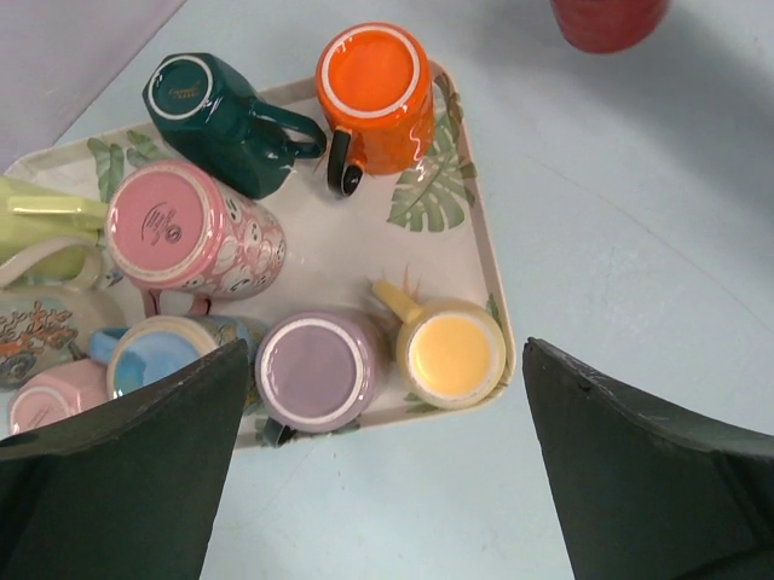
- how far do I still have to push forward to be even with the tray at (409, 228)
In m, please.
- 0.217 m.
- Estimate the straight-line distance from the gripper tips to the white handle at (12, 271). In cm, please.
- 34.4 cm.
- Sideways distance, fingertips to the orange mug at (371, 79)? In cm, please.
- Left: 1.1 cm.
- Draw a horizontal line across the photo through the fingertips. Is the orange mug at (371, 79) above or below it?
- Above.
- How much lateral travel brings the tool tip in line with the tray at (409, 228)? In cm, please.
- Right: 1.8 cm.
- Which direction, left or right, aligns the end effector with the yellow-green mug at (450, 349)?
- Right.
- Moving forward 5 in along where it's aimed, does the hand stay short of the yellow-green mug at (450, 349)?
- No.
